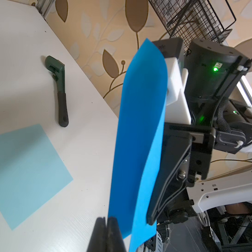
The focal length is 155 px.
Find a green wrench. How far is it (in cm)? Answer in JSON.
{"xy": [59, 90], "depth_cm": 44.2}
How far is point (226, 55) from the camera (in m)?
0.194
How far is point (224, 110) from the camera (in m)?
0.245
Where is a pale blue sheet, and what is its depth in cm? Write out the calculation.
Position in the image: (22, 172)
Endpoints: (0, 134), (42, 205)
Apparent size = √((42 − 0)² + (205 − 134)²) = 82 px
Physical size ≈ 14.4 cm
Distance from the camera = focal length × physical size / apparent size = 155 × 14.4 / 82 = 27.2 cm
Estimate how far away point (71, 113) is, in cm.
45.2
